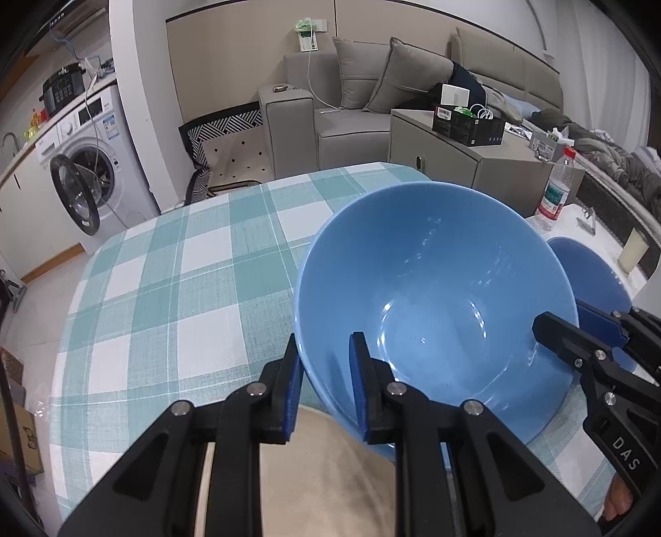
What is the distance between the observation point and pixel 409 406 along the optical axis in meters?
0.069

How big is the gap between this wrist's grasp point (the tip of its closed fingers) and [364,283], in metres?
0.055

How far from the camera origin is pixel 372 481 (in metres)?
0.126

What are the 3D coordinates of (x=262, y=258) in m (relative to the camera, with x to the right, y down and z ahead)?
(-0.082, -0.020, 0.307)

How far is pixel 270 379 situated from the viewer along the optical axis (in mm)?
88

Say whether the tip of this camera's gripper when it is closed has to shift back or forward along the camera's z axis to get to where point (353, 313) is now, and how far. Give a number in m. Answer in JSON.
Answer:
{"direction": "forward", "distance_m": 0.032}

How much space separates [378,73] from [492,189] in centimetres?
107.2

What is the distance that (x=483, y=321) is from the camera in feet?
0.540

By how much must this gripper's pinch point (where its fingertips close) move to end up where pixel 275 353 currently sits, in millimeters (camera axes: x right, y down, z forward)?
(-49, 38, 92)

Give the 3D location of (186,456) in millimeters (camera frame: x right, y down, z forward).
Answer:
(-38, 49, 47)

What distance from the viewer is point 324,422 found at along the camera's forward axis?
14.7 centimetres

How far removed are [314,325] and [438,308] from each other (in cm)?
10.9

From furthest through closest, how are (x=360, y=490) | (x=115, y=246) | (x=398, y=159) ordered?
(x=398, y=159), (x=115, y=246), (x=360, y=490)

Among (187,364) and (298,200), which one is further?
(298,200)

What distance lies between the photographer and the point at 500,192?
502mm

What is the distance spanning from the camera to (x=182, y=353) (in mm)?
220

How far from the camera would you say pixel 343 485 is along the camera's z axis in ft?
0.427

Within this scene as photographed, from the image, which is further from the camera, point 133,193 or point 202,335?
point 133,193

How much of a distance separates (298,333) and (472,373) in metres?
0.135

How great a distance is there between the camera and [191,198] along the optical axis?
1241mm

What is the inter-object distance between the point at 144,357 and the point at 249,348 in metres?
0.129

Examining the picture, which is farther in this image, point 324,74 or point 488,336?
point 324,74

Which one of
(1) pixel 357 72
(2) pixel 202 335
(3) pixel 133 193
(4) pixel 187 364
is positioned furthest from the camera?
(1) pixel 357 72

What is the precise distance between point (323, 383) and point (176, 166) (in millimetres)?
1463

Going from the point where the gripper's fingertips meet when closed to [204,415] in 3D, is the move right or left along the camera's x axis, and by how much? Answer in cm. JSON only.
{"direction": "left", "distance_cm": 4.1}

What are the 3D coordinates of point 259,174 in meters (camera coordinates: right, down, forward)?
(-0.430, -0.623, 1.452)

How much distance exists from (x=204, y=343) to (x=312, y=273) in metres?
0.167
